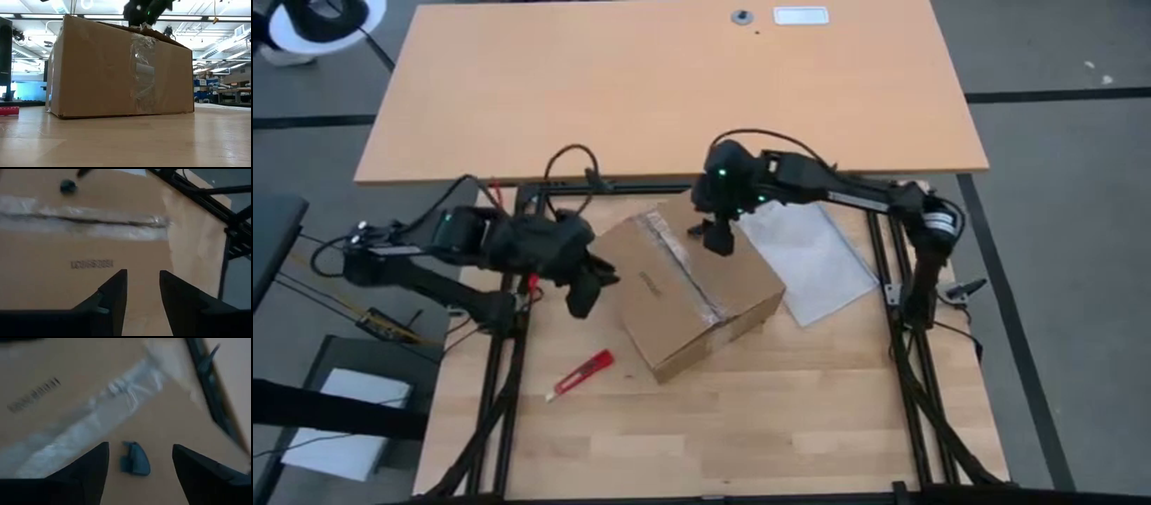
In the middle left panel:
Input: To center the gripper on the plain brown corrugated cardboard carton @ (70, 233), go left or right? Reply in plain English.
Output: With respect to the fingers, the plain brown corrugated cardboard carton @ (70, 233) is located on the left.
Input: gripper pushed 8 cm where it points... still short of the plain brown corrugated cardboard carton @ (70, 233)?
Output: Yes.
